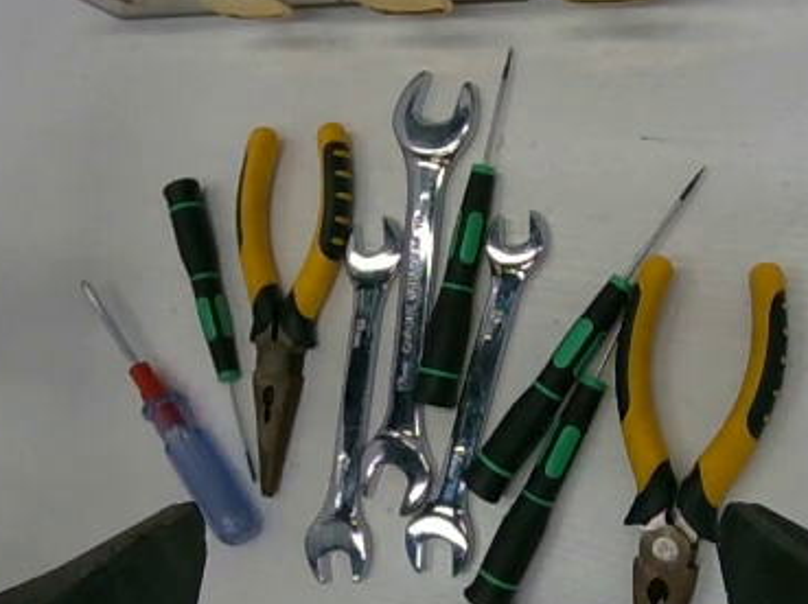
[request] To extend this photo's scene beyond the green-handled screwdriver located at (x=191, y=226), continuing away from the gripper, should I add canvas on the left or right edge?
[reply] Left
[request] A graduated filter darkens the photo progressively toward its bottom edge. Which of the green-handled screwdriver located at (x=191, y=226) or the pliers located at (x=679, y=515) gets darkened more?
[reply] The pliers
[request] If the robot grabbed at the view's centre and missed the green-handled screwdriver located at (x=191, y=226), on which side of the green-handled screwdriver located at (x=191, y=226) did that attempt land, right or left?
[reply] Right
[request] Sorting the pliers located at (x=679, y=515) and the long wrench located at (x=430, y=145) by pixel x in descending order, which comes first, the long wrench located at (x=430, y=145) or the pliers located at (x=679, y=515)?
[reply] The pliers
[request] When the wrist drifts left in the image from above the pliers located at (x=679, y=515), is it going away from or toward the long wrench located at (x=430, y=145)?
[reply] Toward
